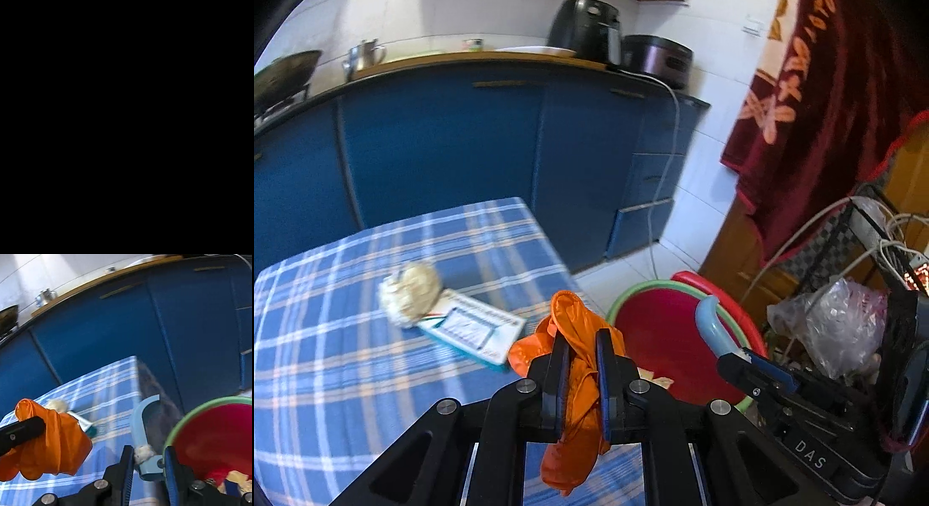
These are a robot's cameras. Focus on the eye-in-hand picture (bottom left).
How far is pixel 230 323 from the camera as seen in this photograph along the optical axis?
0.689 meters

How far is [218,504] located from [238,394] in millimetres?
1041

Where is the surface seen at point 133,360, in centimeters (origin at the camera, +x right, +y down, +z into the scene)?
(1.7, -5.1, 45.2)

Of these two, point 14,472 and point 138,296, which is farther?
point 138,296

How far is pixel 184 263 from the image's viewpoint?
21.97 inches

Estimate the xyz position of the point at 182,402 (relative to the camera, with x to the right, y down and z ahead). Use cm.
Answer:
(28.1, 11.1, 85.0)

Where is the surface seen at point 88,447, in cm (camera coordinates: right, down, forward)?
(-4.1, 6.9, 17.4)

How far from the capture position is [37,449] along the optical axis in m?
0.139

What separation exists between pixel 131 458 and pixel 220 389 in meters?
0.901

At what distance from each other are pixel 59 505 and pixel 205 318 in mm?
780

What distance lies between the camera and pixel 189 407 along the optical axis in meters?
0.872

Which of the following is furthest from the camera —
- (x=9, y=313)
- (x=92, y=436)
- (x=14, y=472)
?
(x=9, y=313)

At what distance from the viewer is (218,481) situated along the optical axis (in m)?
0.360

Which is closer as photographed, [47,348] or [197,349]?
[47,348]

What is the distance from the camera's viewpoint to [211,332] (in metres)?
0.702

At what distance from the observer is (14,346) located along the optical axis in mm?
606

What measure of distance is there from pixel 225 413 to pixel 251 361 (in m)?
0.701

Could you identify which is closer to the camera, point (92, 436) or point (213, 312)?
point (92, 436)

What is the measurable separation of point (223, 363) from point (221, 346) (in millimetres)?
96

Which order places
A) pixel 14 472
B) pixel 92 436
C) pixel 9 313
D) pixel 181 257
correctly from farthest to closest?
1. pixel 9 313
2. pixel 181 257
3. pixel 92 436
4. pixel 14 472

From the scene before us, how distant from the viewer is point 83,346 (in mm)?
657

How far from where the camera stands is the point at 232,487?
297mm

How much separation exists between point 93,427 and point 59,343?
0.471 metres
